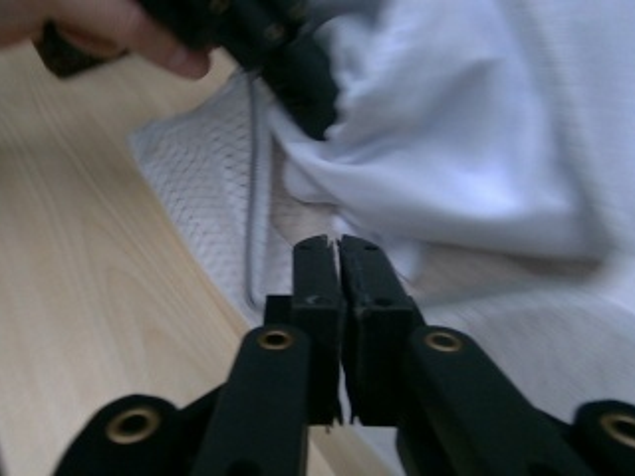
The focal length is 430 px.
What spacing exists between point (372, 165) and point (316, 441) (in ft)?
0.367

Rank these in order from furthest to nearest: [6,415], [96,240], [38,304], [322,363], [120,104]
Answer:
[120,104] → [96,240] → [38,304] → [6,415] → [322,363]

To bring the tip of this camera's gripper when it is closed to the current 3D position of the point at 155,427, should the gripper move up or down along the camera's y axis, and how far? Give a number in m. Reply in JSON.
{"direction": "down", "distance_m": 0.018}

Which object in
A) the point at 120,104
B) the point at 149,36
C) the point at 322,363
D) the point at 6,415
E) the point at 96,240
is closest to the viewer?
the point at 322,363

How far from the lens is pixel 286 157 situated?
0.657 feet

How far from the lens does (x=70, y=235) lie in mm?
222

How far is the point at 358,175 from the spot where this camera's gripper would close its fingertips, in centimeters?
8.1

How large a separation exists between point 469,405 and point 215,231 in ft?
0.553

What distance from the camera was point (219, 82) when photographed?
11.83 inches

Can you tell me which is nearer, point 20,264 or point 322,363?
point 322,363

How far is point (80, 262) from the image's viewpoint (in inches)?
8.31

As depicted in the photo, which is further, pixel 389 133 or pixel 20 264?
pixel 20 264

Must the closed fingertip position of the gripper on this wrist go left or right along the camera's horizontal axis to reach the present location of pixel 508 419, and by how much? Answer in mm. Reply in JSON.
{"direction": "right", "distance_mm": 22}

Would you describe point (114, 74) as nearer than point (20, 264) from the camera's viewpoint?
No

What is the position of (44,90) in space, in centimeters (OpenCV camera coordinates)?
(-20.1, -10.9, 30.3)

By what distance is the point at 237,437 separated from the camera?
0.050 m

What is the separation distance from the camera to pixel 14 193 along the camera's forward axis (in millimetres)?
242

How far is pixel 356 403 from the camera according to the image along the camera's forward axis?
7.8 centimetres

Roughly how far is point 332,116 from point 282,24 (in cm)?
3.9

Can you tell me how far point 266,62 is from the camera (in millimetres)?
163

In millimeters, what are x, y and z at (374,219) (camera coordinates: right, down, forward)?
(25, -8, 195)

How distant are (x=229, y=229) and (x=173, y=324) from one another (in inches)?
2.00

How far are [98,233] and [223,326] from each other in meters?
0.092

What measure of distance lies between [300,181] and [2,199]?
17.9 centimetres

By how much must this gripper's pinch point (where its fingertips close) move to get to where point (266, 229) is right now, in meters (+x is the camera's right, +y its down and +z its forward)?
(-0.026, -0.011, 0.093)

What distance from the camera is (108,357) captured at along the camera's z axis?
0.181m

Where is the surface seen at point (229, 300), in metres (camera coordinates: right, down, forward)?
(-0.041, 0.029, 0.196)
